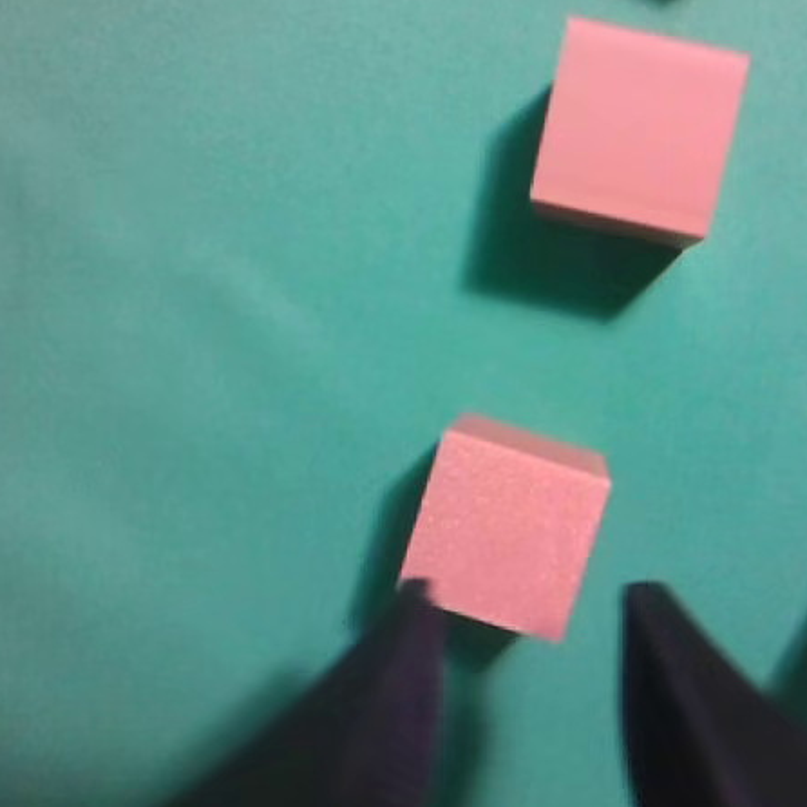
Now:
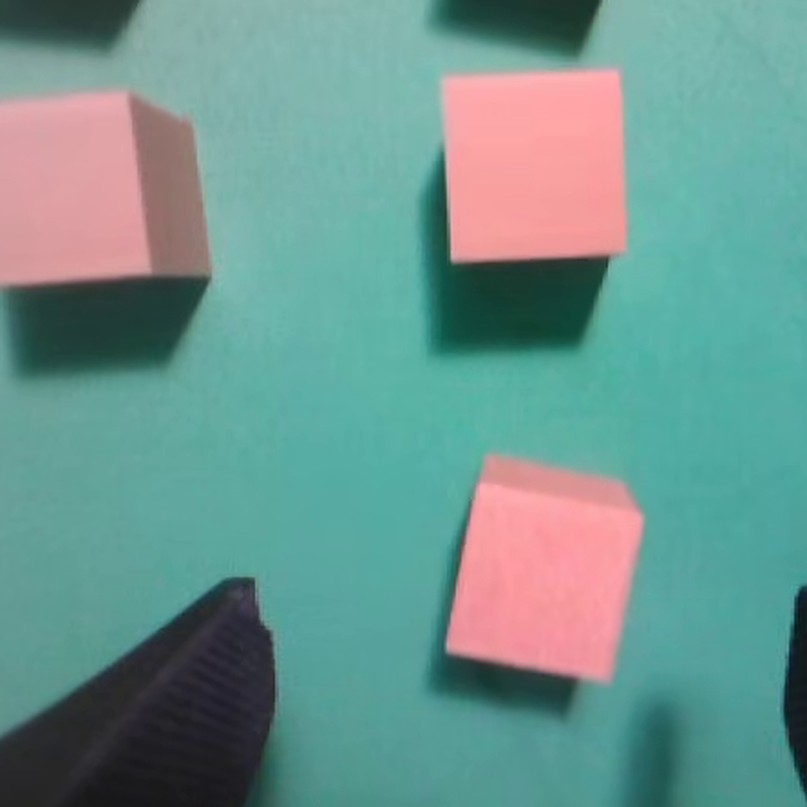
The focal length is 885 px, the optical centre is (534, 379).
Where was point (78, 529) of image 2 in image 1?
hidden
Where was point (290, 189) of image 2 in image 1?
[790, 192]
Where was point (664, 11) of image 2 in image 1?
out of view
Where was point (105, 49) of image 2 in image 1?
[663, 1]
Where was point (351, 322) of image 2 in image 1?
[802, 341]
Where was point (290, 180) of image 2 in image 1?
[793, 183]
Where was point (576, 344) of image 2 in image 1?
out of view
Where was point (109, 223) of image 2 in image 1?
[683, 180]
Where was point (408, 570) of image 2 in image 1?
[768, 605]
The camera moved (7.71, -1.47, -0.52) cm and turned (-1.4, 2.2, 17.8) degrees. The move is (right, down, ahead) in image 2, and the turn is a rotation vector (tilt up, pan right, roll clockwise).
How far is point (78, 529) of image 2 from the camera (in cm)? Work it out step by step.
Same point in image 1: hidden, so can't triangulate
Estimated depth ≈ 18.3 cm
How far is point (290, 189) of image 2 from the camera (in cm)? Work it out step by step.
Same point in image 1: (790, 192)
Lens distortion: small
With the camera's turn undone = (790, 192) rotated by (1.4, -2.2, -17.8) degrees = (683, 107)
Disparity in x = 683 - 290 = 393 px
Pixels from centre = 683 - 534 = 149 px
Depth = (focal length × move right - pixels from centre × move ahead) / disparity = (885 × 7.71 - 149 × (-0.52)) / 393 = (6823.35 - (-77.48)) / 393 = 6900.83 / 393 = 17.6 cm
